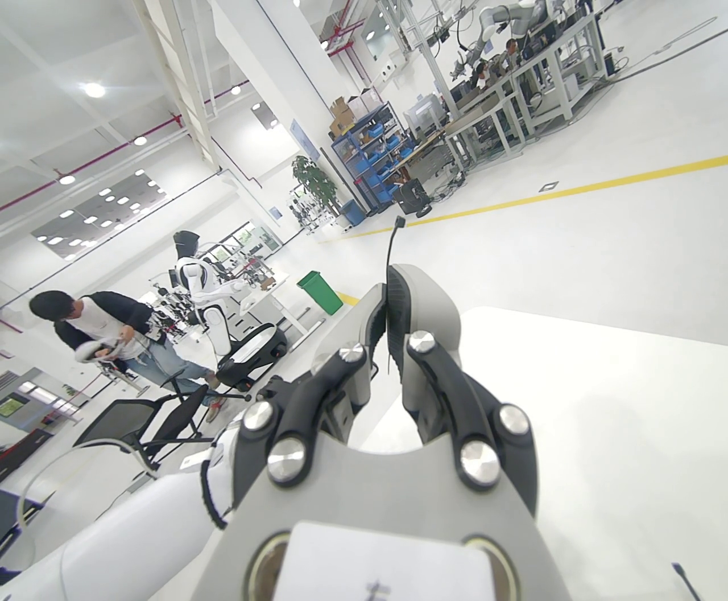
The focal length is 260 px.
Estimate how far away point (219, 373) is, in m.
2.423
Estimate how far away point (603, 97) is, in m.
2.900
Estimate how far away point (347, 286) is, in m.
3.140
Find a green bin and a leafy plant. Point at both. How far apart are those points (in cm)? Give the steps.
Green bin: pixel (314, 284), depth ~ 260.3 cm
Leafy plant: pixel (307, 172), depth ~ 523.1 cm
Difference across the image ~ 246.7 cm
Depth difference = 523.1 - 260.3 = 262.8 cm
Distance = sqrt(difference across the image**2 + depth difference**2) = sqrt(246.7**2 + 262.8**2) = 360.5 cm
